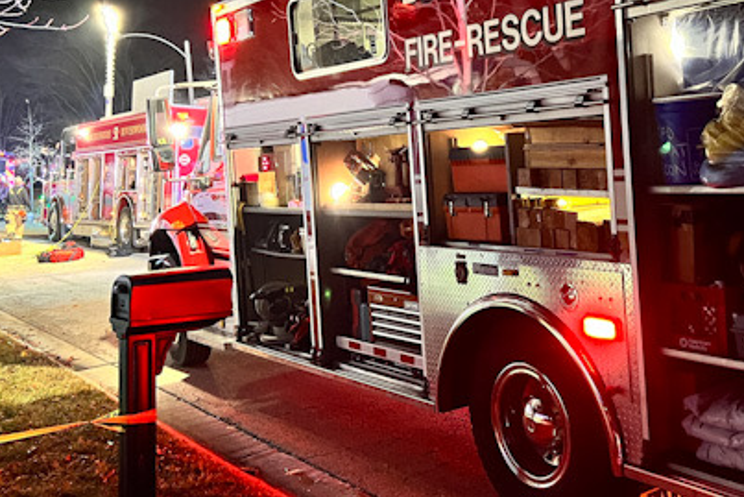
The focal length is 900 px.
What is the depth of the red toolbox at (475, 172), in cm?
482.0
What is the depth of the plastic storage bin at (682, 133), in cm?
370.5
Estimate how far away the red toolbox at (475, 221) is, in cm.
474.2
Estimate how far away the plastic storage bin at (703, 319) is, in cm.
366.6
